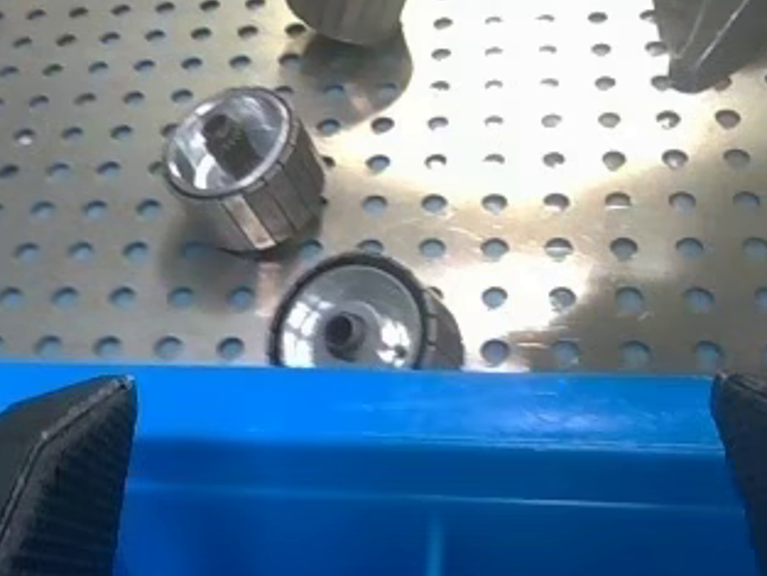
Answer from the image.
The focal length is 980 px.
**Question:** Suppose the camera sits at the origin with axes x right, y down, z forward. Where, in centimeters, is the small shiny ribbed metal roller?
**Answer:** (-1.9, -3.9, 24.2)

